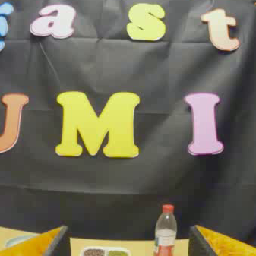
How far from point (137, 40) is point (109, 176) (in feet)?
2.316

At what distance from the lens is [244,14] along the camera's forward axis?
3.439 feet

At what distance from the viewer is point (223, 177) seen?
1.004m

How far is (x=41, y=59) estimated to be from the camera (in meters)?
1.038

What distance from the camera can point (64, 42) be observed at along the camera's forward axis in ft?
3.442

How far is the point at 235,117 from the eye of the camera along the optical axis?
102.1 centimetres

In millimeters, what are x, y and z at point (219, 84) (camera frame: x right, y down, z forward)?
(406, -221, 1026)

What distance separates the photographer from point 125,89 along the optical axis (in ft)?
3.419

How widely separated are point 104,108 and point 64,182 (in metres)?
0.394

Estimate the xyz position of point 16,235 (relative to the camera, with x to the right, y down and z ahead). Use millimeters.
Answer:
(-421, 465, 765)

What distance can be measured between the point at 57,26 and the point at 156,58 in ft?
1.690

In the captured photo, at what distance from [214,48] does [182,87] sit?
28.6 cm

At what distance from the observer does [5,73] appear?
102.0 centimetres

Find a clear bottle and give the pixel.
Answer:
[166, 235]

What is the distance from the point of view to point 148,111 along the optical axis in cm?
103.6
